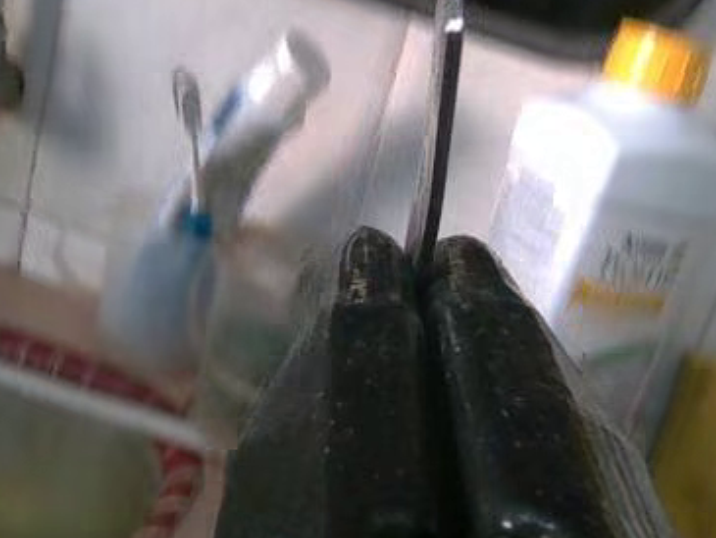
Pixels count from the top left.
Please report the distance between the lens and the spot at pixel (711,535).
41.0 centimetres
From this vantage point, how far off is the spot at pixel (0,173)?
46.4 centimetres
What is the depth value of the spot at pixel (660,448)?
40.5 centimetres
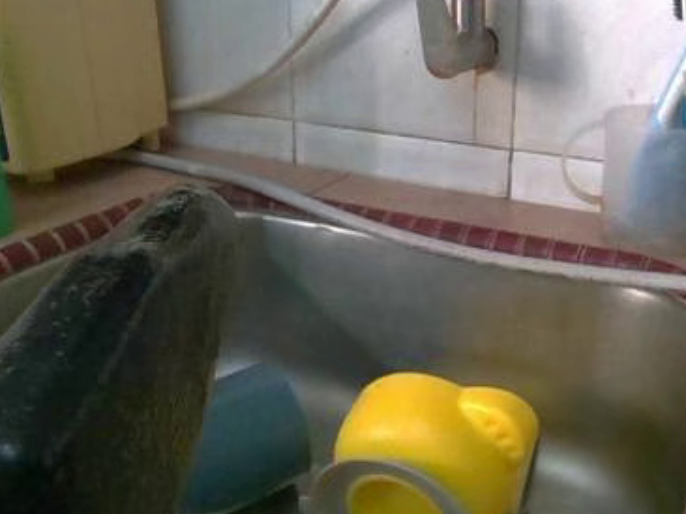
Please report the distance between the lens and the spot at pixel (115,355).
6.6 centimetres
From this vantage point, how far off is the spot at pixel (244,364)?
57.1 centimetres
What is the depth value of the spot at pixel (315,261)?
53.9 centimetres
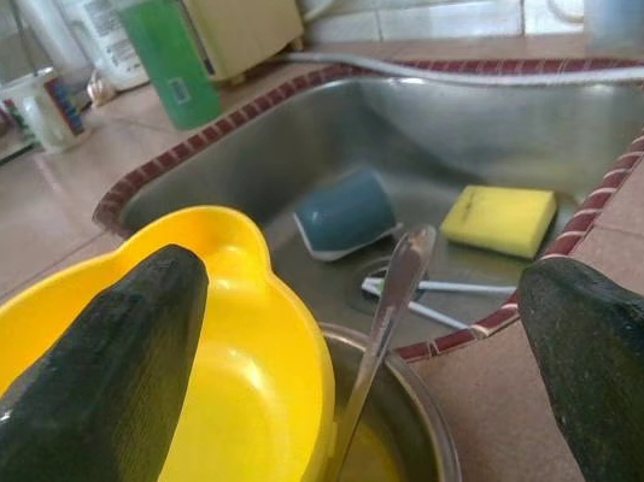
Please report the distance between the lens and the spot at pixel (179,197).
51.7 centimetres
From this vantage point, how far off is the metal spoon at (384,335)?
17.5 centimetres
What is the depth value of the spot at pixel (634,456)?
6.6 centimetres
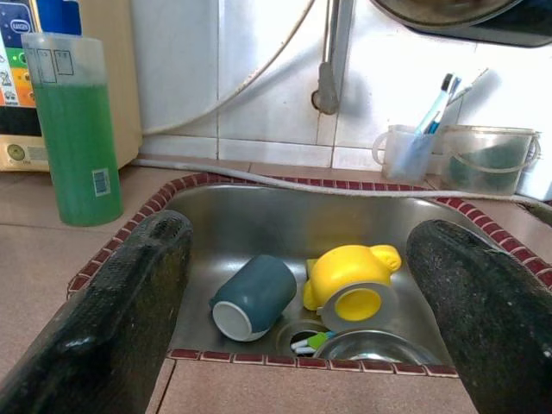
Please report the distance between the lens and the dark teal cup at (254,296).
40.6 centimetres
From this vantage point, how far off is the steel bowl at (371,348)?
39.1 centimetres
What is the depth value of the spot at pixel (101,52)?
31.4 centimetres
